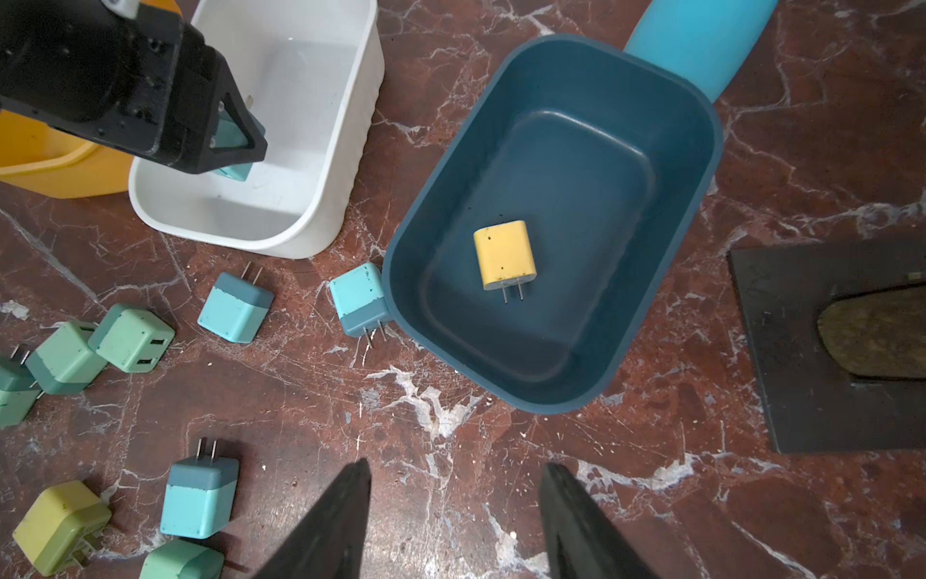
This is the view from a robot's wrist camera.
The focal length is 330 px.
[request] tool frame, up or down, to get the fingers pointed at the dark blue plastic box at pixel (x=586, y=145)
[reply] It's up in the gripper's frame.
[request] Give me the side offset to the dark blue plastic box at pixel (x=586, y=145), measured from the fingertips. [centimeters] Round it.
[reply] Estimate: 12cm to the right.
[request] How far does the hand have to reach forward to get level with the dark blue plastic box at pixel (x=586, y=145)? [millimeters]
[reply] Approximately 255mm.
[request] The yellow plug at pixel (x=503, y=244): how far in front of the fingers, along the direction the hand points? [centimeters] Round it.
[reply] 18cm.
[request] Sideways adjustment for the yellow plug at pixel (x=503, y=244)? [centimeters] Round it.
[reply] About 4cm to the right, I think.
